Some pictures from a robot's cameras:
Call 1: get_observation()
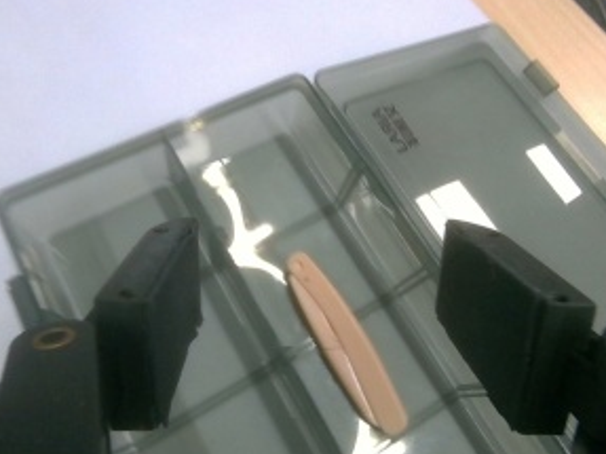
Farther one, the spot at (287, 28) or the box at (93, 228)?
The spot at (287, 28)

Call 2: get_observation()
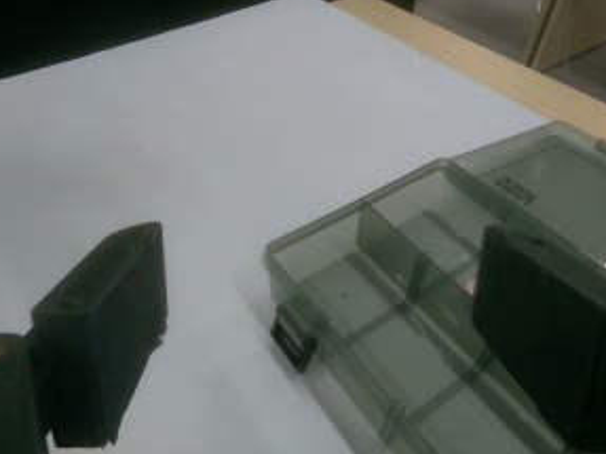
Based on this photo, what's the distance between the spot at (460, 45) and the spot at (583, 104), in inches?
About 5.6 inches

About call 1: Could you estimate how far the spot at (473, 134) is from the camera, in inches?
About 9.3 inches

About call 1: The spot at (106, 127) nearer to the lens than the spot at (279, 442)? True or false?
False

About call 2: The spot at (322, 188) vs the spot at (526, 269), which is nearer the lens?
The spot at (526, 269)

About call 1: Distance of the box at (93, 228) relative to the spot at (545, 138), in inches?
About 9.0 inches

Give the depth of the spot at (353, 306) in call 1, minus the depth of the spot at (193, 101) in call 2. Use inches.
-7.6 inches

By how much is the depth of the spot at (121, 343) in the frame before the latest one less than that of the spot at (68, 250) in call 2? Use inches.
8.4 inches

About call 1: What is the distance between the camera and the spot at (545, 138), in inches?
About 9.6 inches

